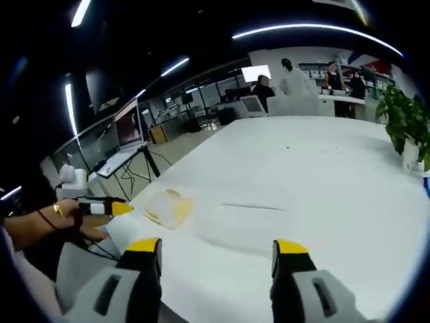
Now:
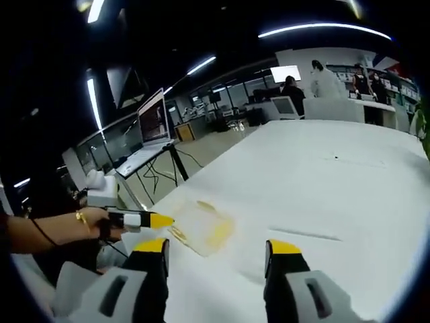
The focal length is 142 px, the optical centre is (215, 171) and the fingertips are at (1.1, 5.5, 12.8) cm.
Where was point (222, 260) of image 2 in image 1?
[186, 230]
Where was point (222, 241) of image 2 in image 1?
[185, 217]
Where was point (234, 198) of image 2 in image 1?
[196, 185]
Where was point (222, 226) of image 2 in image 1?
[185, 205]
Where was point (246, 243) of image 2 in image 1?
[204, 216]
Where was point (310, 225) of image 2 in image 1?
[258, 200]
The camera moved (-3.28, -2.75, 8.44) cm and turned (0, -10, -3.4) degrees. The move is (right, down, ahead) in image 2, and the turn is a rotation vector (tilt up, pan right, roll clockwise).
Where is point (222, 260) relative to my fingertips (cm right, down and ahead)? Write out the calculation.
Match in image 1: (186, 230)
Lens distortion: too large to triangulate
Estimated depth ≈ 21.5 cm
Right of the camera ≈ 1.2 cm
Down from the camera ≈ 15.6 cm
Offset = (right, down, depth) - fingertips = (1.2, 15.6, 21.5) - (1.1, 5.5, 12.8) = (0.1, 10.1, 8.7) cm
Would the fingertips close on that exact spot? no
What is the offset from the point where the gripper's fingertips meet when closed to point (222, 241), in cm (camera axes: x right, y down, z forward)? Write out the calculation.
Match in image 1: (185, 217)
Lens distortion: too large to triangulate
Estimated depth ≈ 25.4 cm
Right of the camera ≈ 1.2 cm
Down from the camera ≈ 13.6 cm
Offset = (right, down, depth) - fingertips = (1.2, 13.6, 25.4) - (1.1, 5.5, 12.8) = (0.1, 8.1, 12.6) cm
Would the fingertips close on that exact spot? no
